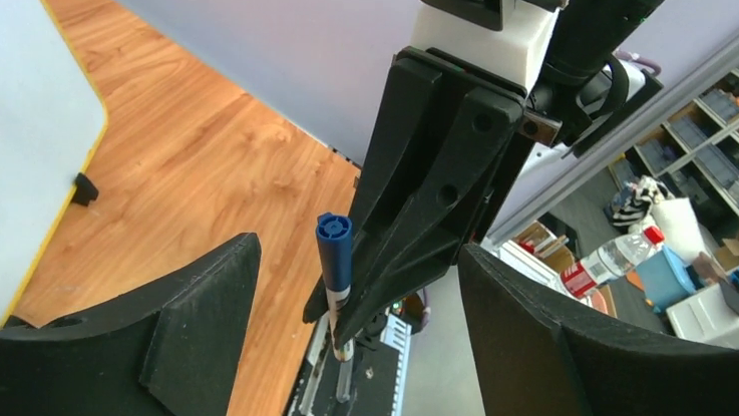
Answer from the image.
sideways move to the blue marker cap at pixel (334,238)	0.7 centimeters to the left
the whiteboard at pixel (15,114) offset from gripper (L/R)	28.9 centimeters to the left
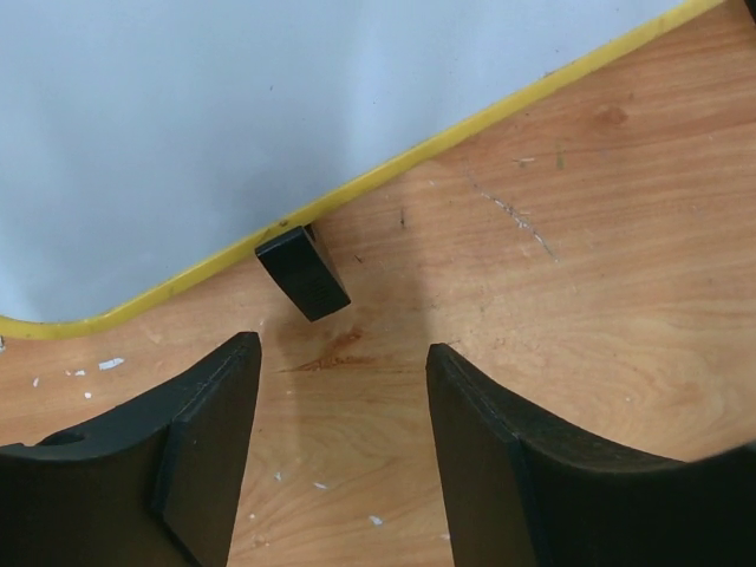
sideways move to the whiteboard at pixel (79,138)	4.6 centimeters to the left
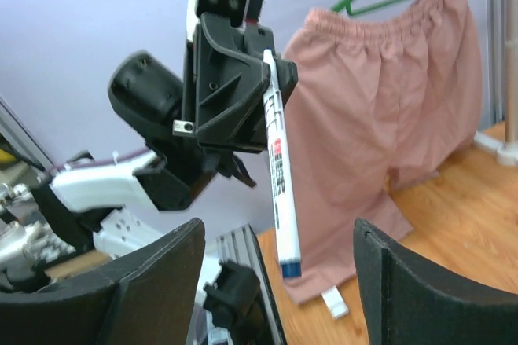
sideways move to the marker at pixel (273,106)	0.4 centimeters to the left
